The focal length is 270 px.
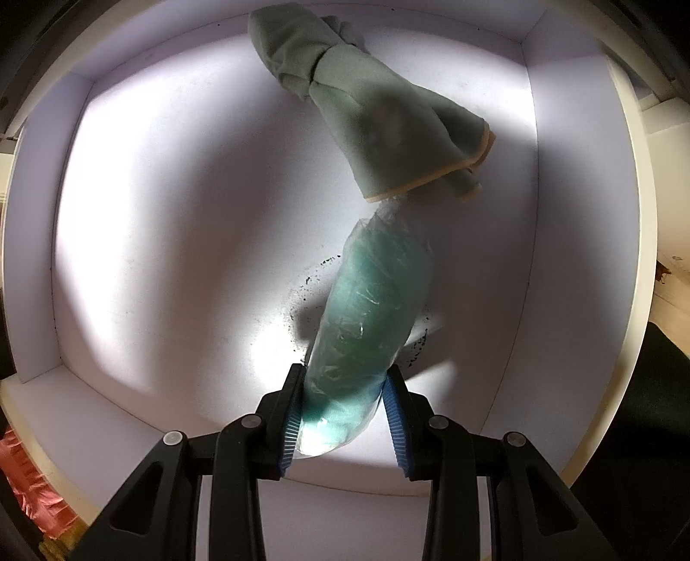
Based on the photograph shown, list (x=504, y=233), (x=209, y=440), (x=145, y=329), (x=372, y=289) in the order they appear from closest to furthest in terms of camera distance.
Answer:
(x=209, y=440) < (x=372, y=289) < (x=504, y=233) < (x=145, y=329)

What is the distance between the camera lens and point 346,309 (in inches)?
3.71

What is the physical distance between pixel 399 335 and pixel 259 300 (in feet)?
0.254

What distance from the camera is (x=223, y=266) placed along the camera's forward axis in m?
0.136

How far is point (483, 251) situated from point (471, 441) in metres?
0.095

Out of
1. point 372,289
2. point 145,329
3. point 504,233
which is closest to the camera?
point 372,289

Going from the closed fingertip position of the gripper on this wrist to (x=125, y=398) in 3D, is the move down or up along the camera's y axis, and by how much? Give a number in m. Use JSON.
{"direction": "down", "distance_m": 0.055}

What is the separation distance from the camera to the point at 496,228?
11.8cm

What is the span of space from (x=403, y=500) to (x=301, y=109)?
26.3 centimetres

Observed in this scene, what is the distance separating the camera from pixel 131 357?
0.160 meters

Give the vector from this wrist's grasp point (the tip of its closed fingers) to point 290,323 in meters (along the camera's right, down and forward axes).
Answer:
(-0.029, -0.024, 0.008)

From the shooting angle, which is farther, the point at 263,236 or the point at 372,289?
the point at 263,236

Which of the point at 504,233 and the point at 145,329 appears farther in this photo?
the point at 145,329

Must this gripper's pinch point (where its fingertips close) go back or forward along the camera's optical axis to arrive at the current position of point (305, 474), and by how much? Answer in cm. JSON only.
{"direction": "forward", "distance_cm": 2.9}

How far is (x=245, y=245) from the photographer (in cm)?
13.3

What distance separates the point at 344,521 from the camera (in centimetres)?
13.7

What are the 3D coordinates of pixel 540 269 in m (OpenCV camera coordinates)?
(0.104, -0.016, 0.112)

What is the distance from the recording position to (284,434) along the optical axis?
7.0 cm

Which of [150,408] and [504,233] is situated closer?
[504,233]

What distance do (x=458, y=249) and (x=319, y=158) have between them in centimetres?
8.4

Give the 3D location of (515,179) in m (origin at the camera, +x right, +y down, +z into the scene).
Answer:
(0.093, -0.065, 0.112)

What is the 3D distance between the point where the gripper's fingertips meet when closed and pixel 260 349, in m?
0.050

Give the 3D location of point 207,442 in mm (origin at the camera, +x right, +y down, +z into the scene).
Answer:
(-41, 43, 64)

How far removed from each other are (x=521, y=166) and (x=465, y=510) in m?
0.157

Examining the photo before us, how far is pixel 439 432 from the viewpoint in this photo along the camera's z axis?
6.7 centimetres

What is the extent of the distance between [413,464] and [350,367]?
0.145ft

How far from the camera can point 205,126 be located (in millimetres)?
123
